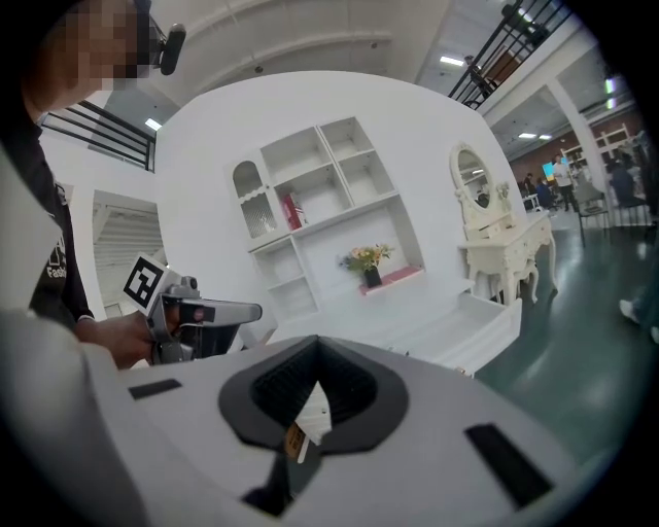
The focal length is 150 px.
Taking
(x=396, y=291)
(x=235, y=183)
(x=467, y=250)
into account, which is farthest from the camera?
(x=467, y=250)

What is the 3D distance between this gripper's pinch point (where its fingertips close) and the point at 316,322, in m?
0.75

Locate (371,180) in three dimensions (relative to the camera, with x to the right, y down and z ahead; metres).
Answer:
(0.351, -0.622, 1.073)

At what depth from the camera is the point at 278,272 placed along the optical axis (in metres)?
1.17

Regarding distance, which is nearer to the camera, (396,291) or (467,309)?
(467,309)

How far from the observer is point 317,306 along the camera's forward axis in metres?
0.92

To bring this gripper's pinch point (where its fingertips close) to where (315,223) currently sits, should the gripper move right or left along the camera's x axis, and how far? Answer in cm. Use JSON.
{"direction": "left", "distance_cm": 4.5}

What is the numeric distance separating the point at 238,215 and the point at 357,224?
81.3 cm

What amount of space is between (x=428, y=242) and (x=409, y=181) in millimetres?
506

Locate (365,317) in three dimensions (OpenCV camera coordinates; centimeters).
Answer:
(18.3, 24.8, 67.5)

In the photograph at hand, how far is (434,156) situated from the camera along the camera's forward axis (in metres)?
1.04

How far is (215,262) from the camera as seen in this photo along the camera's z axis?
117.6 centimetres

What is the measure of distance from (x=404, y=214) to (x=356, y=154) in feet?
1.56

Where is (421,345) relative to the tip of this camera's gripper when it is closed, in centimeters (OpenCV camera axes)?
(37.5, 26.0, 39.1)

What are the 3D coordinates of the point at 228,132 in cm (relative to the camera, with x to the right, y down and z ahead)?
(-92.7, -125.8, 109.1)

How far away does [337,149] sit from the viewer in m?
1.07

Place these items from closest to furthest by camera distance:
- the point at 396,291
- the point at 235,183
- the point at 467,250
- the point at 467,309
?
1. the point at 467,309
2. the point at 396,291
3. the point at 235,183
4. the point at 467,250

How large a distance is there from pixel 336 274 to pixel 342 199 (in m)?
0.54

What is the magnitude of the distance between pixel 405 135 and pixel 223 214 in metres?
1.69

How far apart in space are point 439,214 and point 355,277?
2.832 ft

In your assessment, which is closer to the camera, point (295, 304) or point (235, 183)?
point (235, 183)

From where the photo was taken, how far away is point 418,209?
3.540 feet

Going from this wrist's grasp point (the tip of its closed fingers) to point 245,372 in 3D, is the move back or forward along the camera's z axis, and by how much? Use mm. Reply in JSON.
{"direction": "back", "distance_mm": 47}

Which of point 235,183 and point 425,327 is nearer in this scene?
point 425,327

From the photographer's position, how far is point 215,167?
1.12 metres

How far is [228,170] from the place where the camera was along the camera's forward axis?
2.838 feet

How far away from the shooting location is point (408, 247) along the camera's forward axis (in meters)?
1.00
